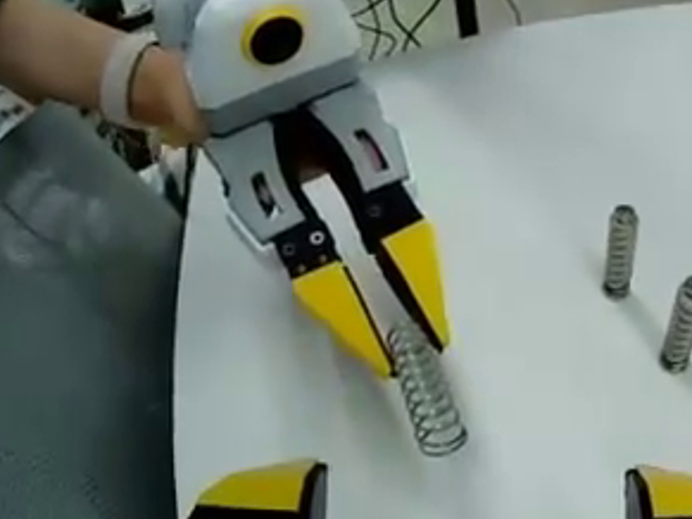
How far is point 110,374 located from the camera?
30.4 centimetres

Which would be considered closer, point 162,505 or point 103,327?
point 162,505

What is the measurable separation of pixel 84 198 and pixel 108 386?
160 mm

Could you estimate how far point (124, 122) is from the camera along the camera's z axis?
0.928 feet

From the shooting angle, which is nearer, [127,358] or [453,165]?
[127,358]

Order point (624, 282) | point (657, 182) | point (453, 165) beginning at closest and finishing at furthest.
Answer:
point (624, 282) < point (657, 182) < point (453, 165)

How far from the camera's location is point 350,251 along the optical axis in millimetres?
349

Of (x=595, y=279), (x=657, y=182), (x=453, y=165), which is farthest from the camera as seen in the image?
(x=453, y=165)

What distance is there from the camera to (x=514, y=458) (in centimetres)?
20.5

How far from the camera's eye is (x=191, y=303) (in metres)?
0.356

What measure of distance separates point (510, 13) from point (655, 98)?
10.468 feet

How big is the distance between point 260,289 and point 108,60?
7.16 inches

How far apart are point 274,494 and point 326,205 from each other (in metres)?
0.318

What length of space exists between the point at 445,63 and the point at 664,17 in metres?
0.383

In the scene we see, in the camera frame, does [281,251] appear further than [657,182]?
No

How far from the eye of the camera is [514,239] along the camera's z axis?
314 millimetres

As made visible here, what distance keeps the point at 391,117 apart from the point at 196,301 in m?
0.272

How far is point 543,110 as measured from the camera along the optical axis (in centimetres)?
43.7

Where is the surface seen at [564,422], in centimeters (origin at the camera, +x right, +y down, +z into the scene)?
(9.9, 7.7, 20.9)

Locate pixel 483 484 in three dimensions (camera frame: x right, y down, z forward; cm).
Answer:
(5.6, 10.0, 20.0)

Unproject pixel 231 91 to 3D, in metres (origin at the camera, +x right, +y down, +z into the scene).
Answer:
(-0.050, -0.069, 0.200)

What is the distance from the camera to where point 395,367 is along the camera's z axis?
0.178m

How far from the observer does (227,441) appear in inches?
10.15
